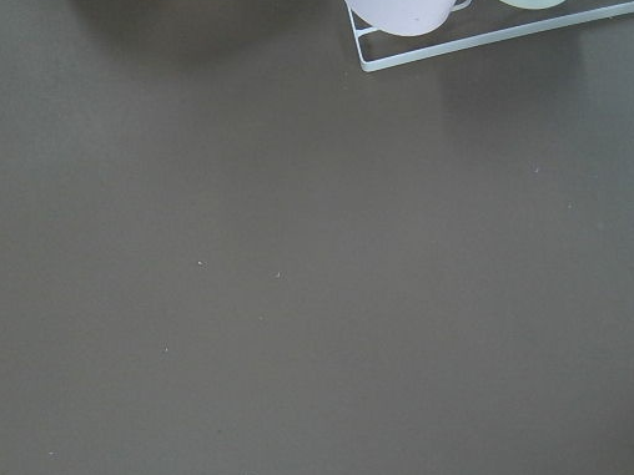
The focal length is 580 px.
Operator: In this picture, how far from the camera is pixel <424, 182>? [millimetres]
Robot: That's 414 mm.
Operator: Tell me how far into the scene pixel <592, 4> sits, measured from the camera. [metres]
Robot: Depth: 0.417 m.
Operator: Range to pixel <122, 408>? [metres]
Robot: Maybe 0.417 m.
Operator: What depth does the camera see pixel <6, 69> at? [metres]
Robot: Depth: 0.463 m.
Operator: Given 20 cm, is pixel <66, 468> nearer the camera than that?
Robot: No
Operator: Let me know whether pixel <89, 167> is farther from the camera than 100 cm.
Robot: No
